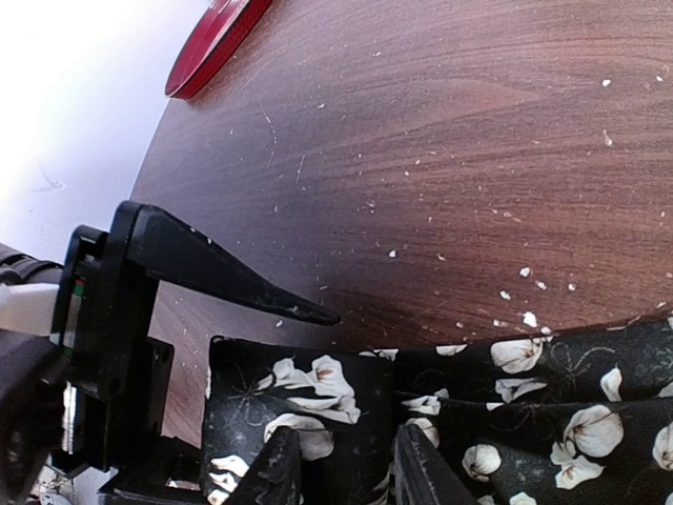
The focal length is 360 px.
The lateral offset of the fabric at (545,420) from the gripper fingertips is 0.05m to the right.
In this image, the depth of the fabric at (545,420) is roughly 0.08m.
